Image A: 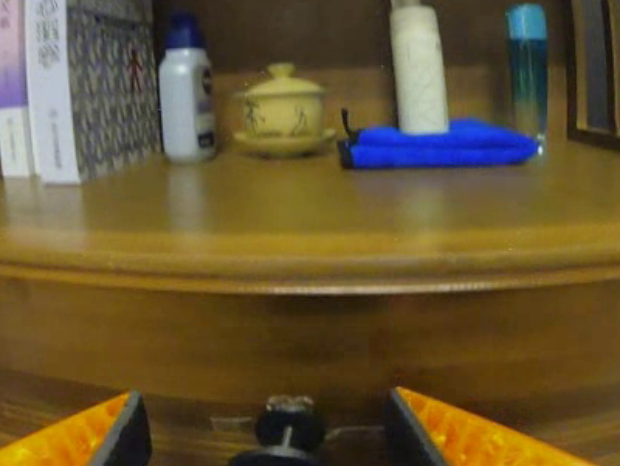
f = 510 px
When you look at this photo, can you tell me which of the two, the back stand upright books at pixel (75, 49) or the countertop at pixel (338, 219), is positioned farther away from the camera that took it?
The back stand upright books.
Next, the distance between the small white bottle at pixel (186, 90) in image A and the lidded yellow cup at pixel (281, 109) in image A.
The distance is about 75 mm.
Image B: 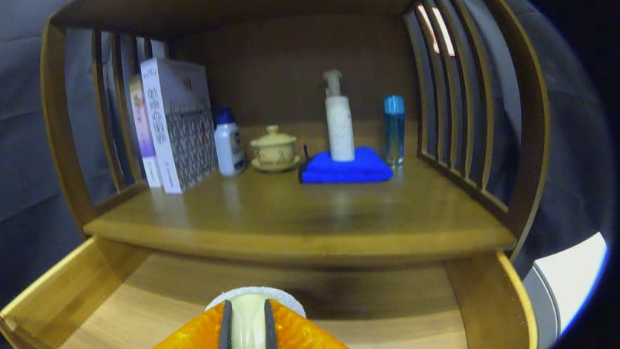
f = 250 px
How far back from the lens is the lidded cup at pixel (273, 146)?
I'd estimate 402 mm.
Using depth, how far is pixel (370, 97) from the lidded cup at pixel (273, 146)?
Best guess: 244 mm.
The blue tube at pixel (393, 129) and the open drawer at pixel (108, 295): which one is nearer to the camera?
That would be the open drawer.
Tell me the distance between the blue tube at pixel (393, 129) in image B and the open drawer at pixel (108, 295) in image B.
Around 546 mm.
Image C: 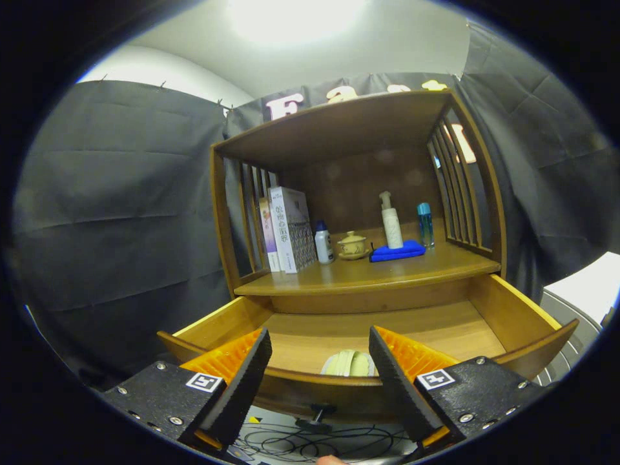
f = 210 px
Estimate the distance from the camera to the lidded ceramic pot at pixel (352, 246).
550 mm.
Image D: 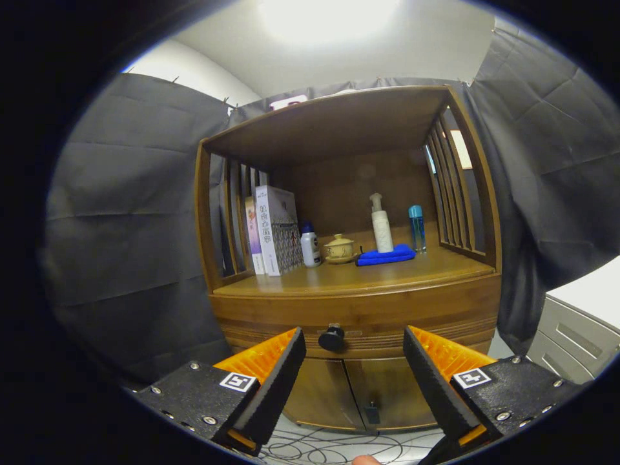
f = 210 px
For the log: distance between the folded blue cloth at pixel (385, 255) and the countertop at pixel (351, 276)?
Somewhere around 122 mm.
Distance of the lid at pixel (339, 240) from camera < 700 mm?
yep
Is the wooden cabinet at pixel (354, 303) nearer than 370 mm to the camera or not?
yep
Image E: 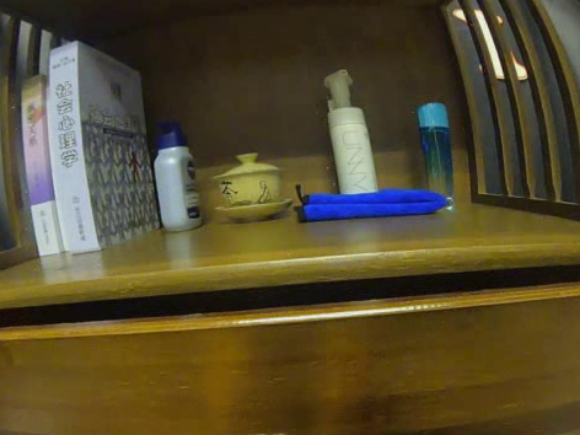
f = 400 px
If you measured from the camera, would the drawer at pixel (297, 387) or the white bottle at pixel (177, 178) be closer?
That's the drawer.
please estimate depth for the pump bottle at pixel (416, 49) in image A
395 mm or so.
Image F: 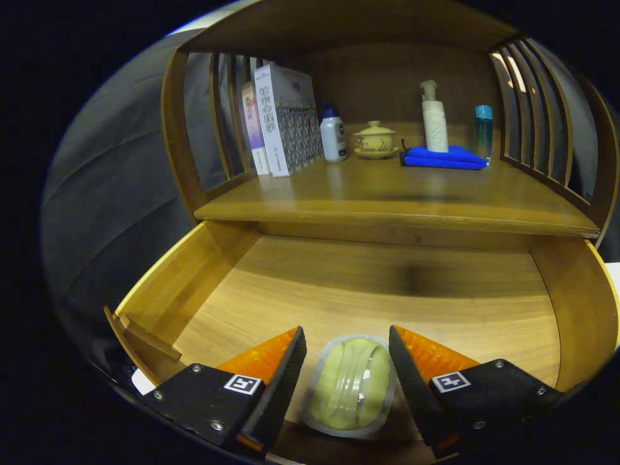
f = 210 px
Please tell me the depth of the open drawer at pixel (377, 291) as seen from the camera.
Looks like 234 mm.
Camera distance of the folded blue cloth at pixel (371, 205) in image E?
About 365 mm.
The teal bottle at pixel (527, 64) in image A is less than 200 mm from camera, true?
nope
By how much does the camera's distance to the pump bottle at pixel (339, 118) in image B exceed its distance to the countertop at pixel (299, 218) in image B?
Around 159 mm, I think.
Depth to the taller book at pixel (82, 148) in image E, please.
I'd estimate 327 mm.
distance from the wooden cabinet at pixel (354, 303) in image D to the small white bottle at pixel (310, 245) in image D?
Somewhere around 275 mm.
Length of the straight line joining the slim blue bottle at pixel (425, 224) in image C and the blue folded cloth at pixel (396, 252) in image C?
I'd say 134 mm.
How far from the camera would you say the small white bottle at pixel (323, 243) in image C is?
Approximately 568 mm.
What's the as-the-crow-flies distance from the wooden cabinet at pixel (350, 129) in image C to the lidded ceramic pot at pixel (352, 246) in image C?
That's roughly 342 mm.
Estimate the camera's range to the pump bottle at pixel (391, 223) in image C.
I'd estimate 550 mm.
